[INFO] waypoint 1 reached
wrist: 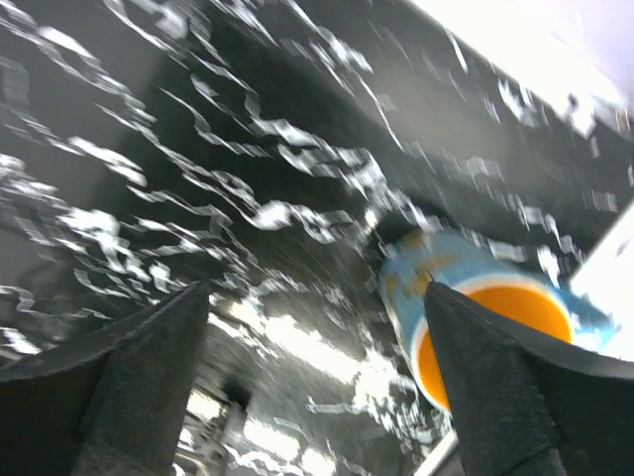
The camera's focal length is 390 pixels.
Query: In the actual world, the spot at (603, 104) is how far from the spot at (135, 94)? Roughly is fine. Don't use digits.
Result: three hundred forty-one millimetres
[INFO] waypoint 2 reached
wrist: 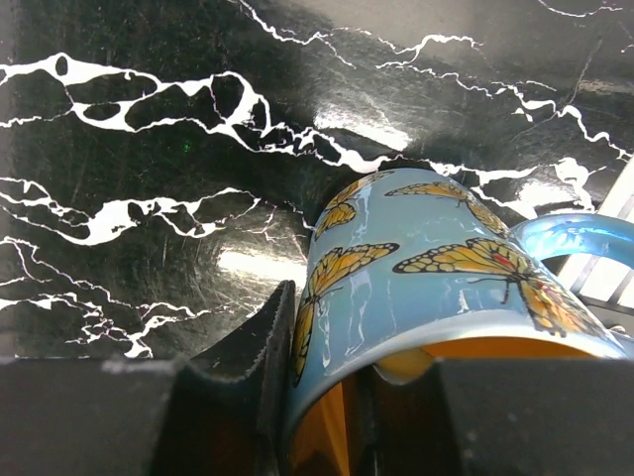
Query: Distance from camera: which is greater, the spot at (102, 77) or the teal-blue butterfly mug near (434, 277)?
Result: the spot at (102, 77)
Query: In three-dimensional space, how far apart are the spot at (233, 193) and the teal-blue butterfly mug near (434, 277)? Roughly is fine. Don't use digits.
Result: one hundred ten millimetres
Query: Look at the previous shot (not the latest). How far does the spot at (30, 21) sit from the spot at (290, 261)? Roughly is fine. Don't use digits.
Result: two hundred forty-six millimetres
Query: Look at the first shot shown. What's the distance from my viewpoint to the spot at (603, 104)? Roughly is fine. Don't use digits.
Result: two hundred eighty-three millimetres
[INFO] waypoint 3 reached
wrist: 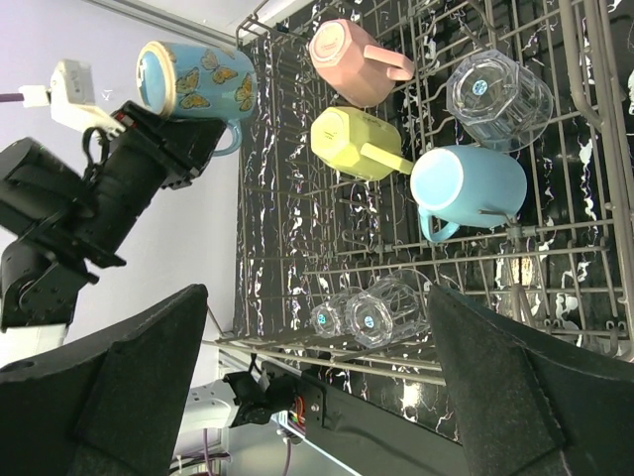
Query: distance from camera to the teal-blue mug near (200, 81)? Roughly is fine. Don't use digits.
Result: four hundred fifteen millimetres
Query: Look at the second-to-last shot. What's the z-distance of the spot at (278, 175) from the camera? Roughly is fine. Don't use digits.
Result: one hundred seventy-five millimetres
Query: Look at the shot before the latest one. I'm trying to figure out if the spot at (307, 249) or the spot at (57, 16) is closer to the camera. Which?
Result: the spot at (57, 16)
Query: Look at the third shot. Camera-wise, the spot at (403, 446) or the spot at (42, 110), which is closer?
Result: the spot at (403, 446)
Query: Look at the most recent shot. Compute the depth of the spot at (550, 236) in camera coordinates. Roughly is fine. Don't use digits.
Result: four hundred fifteen millimetres
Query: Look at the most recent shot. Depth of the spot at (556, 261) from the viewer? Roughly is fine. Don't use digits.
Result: four hundred twelve millimetres
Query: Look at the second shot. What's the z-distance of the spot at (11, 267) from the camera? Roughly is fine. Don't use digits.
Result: one hundred seventy-seven millimetres
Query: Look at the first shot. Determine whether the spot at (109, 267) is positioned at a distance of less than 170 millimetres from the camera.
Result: nope
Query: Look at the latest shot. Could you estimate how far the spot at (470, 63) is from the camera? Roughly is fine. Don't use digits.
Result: three hundred fifty-eight millimetres
